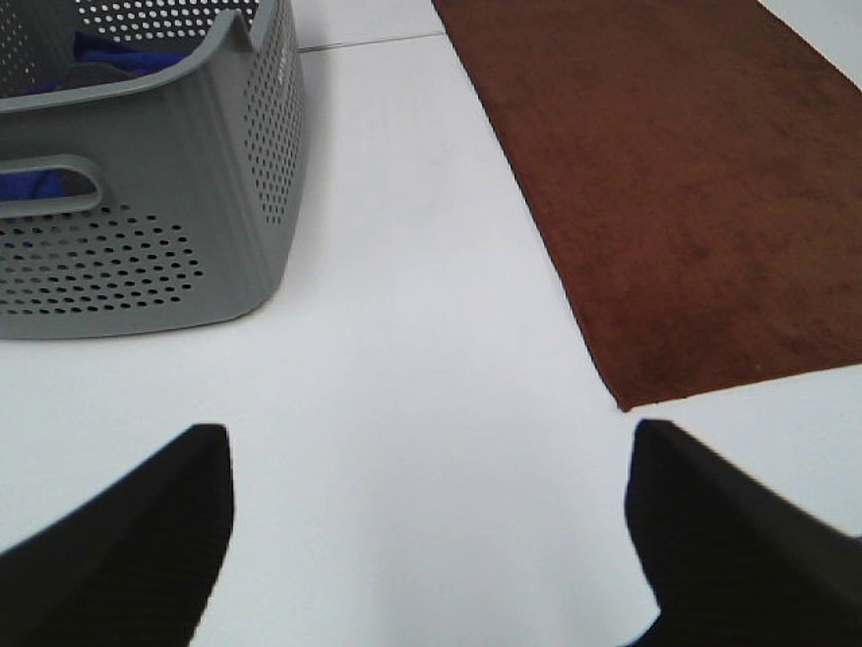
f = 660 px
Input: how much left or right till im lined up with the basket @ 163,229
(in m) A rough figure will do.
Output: 0.15 left
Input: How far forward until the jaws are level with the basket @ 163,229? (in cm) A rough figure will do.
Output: 27
